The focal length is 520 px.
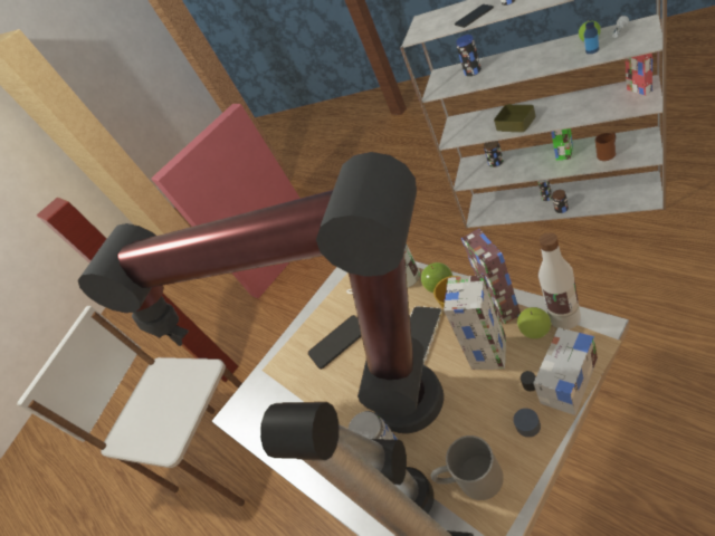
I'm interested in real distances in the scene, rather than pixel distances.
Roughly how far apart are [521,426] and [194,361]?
1.576 m

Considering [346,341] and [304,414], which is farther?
[346,341]

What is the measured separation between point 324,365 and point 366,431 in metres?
0.308

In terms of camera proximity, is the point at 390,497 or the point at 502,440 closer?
the point at 390,497

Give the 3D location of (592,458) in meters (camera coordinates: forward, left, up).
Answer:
(1.732, -0.789, -0.639)

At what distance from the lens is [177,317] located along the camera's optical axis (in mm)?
1026

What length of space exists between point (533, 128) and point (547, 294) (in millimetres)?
1438

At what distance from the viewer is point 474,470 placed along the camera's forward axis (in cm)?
90.7

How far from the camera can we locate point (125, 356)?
2.135 metres

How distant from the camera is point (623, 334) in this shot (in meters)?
0.983

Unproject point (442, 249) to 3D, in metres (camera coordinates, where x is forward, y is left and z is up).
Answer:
(2.665, -0.441, 0.095)

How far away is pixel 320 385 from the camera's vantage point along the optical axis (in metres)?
1.173

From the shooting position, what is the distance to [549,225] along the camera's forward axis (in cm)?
248.9

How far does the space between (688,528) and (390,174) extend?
1.537 meters

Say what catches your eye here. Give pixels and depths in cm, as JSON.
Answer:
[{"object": "phone", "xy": [335, 343], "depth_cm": 122.8}, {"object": "box", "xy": [476, 322], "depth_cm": 91.8}, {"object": "cap", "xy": [526, 422], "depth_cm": 90.4}]

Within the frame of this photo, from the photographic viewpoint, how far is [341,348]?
1.210 meters

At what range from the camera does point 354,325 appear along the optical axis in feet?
4.075

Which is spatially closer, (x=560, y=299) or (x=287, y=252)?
(x=287, y=252)
